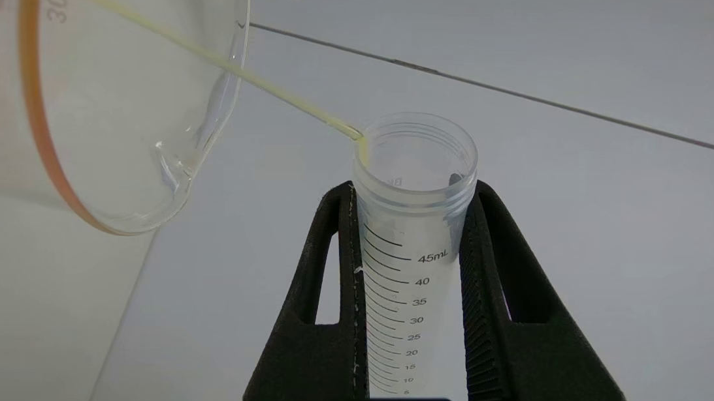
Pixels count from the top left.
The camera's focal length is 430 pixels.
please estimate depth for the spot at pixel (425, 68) 41.9 cm
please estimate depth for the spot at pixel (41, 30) 19.1 cm
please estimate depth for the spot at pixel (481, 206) 15.0 cm
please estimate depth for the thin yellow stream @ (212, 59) 37.7 cm
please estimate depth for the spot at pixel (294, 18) 42.6 cm
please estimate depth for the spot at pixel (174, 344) 32.2 cm
